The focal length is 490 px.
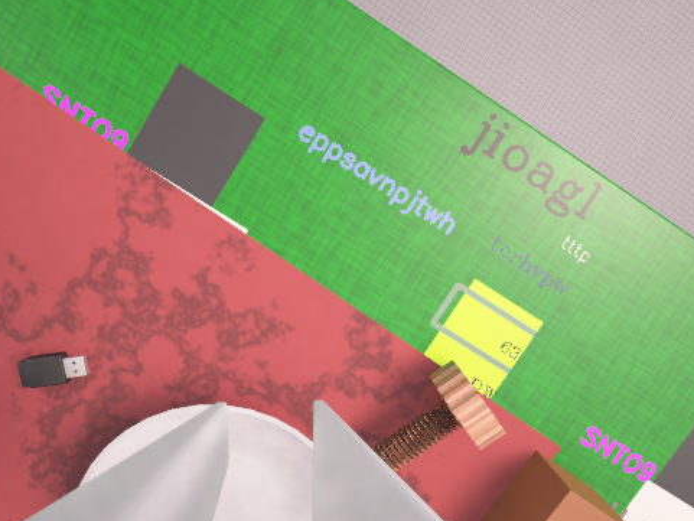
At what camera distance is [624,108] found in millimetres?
1015

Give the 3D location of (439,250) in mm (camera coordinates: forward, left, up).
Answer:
(293, -55, 6)

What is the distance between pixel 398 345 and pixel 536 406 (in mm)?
95

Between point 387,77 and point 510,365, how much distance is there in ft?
0.618

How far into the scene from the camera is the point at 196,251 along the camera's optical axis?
285 mm

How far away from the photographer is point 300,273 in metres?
0.290

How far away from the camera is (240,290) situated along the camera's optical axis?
289 millimetres

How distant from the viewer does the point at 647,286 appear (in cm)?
30.3

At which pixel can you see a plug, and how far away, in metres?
[51,370], 0.280 metres

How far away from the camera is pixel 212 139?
10.93 inches

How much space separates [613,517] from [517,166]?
205mm

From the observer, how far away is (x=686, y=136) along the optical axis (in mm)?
1029

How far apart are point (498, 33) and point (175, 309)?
3.074 ft

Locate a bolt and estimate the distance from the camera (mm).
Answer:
(442, 420), 272 mm

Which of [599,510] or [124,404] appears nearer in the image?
[599,510]

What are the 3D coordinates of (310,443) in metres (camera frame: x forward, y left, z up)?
(0.263, 0.020, -0.099)

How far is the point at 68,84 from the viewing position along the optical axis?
0.884 ft
